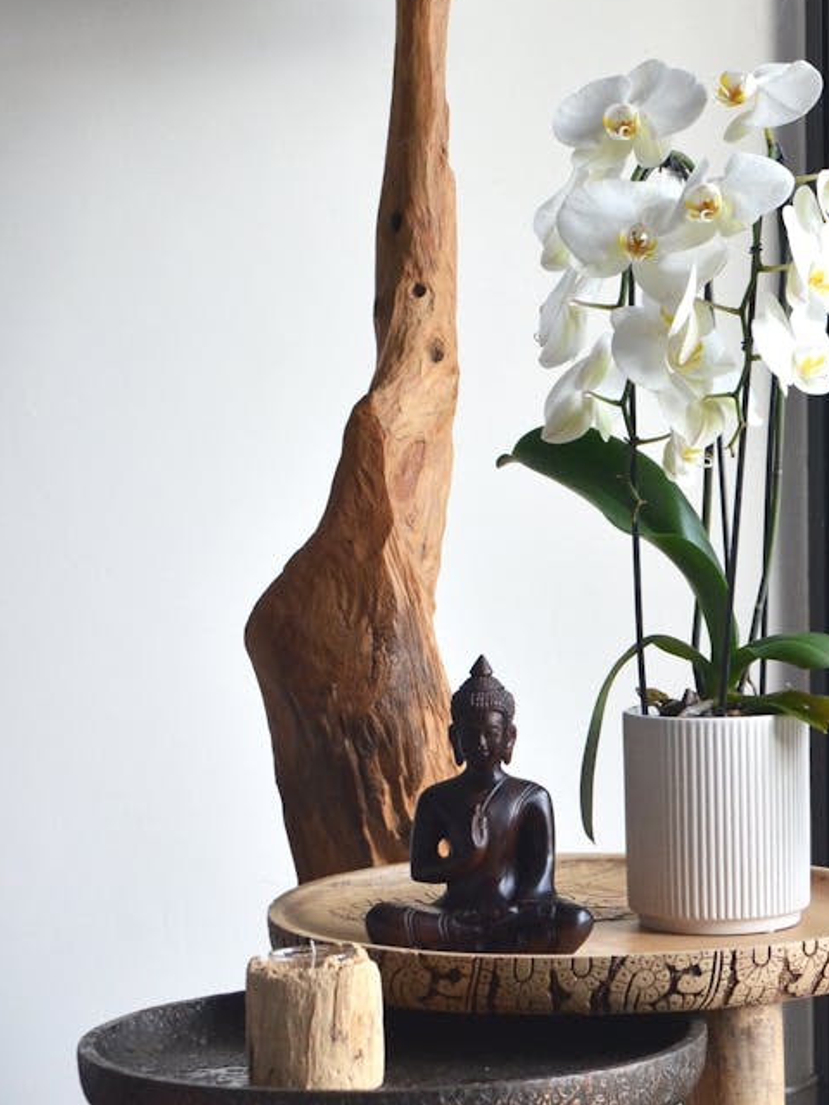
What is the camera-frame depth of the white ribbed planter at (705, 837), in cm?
121.4
